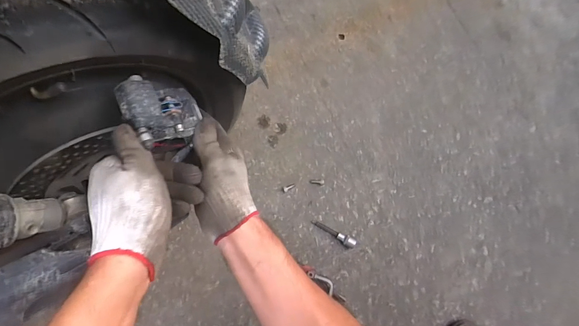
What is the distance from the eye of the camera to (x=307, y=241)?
660 millimetres

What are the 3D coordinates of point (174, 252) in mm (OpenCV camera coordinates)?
(-234, 183, 646)

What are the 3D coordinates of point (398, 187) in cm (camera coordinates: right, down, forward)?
(24.2, 5.4, 70.3)

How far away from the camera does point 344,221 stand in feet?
2.21

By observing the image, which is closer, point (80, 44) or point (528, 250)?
point (80, 44)

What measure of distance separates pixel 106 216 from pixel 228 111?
0.885 ft

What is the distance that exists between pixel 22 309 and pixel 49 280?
35 millimetres

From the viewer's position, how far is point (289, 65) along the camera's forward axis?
30.61 inches

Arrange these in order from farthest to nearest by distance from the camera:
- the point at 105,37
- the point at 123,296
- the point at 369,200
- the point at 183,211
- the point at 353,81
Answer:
the point at 353,81, the point at 369,200, the point at 183,211, the point at 105,37, the point at 123,296

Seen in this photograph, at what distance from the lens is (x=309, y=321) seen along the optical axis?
1.022 feet

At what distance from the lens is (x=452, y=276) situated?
0.66 metres

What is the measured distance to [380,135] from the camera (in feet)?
2.42

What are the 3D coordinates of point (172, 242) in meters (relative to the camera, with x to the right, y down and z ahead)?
(-0.241, 0.163, 0.650)

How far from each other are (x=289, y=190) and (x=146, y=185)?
44.4cm

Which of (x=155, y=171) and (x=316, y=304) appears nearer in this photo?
(x=155, y=171)

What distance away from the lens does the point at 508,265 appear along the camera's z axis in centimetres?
67.3

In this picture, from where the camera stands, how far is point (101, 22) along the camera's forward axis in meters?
0.26

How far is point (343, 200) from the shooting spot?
685mm

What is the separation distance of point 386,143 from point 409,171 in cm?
8.2

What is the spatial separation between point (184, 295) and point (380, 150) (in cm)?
51.4

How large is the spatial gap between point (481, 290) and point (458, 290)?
4.9cm

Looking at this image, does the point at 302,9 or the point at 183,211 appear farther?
the point at 302,9

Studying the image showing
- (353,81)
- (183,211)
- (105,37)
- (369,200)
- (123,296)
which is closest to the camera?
(123,296)
